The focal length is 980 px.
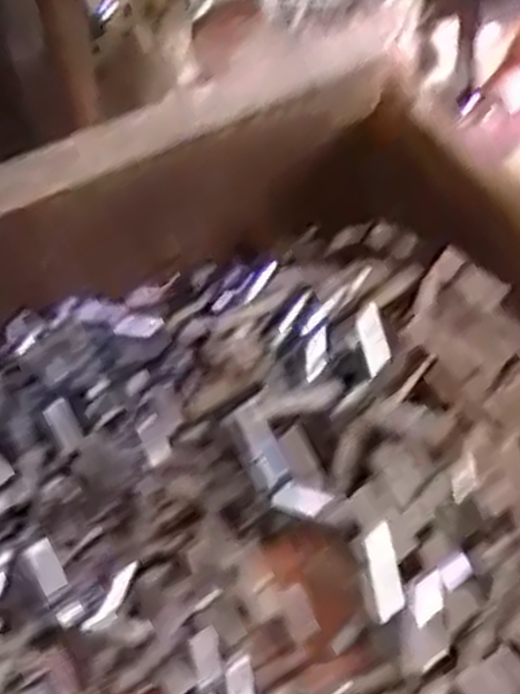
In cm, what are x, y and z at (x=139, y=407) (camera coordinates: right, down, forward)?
(-5.3, 2.7, 43.3)

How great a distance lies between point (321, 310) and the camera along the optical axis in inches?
17.94

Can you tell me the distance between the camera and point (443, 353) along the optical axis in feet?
1.46

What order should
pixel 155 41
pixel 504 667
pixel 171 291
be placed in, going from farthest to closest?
1. pixel 155 41
2. pixel 171 291
3. pixel 504 667

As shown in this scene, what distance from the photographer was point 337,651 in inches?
15.90

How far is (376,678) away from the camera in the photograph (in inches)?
15.55

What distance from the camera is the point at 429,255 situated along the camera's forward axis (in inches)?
18.55

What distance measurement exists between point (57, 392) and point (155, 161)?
11.2 cm

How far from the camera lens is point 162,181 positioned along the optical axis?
450 millimetres

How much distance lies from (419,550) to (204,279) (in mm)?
172

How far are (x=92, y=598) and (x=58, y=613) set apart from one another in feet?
0.05

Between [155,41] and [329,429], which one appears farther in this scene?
[155,41]

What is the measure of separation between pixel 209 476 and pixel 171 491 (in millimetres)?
18

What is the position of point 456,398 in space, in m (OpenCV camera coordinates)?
(0.089, 0.024, 0.446)

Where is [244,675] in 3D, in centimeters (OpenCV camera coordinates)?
(-0.6, 13.3, 39.5)

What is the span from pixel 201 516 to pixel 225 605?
0.129ft

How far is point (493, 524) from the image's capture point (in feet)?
1.36

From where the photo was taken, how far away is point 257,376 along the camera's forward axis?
44.7cm

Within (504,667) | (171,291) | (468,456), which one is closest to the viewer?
(504,667)

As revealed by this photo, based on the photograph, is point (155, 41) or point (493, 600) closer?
point (493, 600)

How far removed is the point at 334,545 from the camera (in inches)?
16.74

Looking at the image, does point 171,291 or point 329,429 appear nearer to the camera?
point 329,429

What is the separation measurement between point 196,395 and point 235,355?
2.8cm
